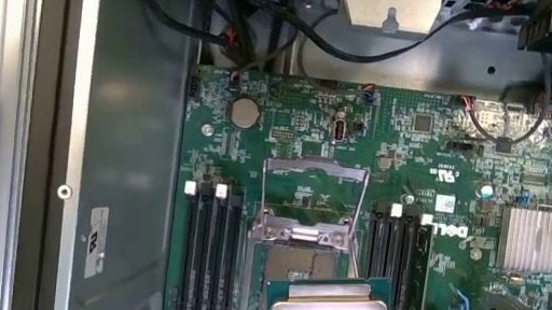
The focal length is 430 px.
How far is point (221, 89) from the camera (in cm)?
29.2
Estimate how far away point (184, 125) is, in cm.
29.2
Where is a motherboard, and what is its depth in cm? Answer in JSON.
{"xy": [354, 180], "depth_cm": 29.3}
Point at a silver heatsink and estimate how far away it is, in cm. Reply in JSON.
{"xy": [536, 235], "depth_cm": 28.4}
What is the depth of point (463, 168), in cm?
29.4
